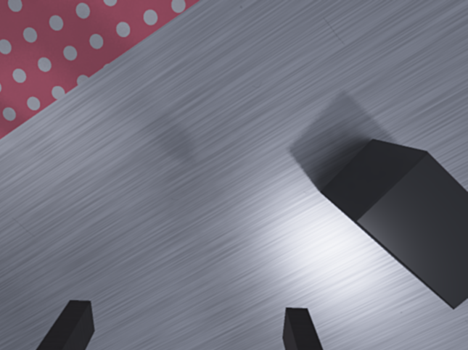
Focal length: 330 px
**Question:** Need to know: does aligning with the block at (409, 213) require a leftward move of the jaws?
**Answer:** No

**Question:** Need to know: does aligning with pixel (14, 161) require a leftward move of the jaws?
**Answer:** Yes

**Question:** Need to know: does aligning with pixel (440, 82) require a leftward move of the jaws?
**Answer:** No

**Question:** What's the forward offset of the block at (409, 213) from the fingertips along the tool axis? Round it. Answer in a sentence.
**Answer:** Ignoring sideways offset, the block at (409, 213) is ahead of the fingertips along the tool axis by 4 cm.

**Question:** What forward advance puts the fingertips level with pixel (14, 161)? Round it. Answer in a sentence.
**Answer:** The axial distance from the jaws to pixel (14, 161) is 9 cm.

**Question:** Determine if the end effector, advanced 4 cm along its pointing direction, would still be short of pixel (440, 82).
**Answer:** Yes

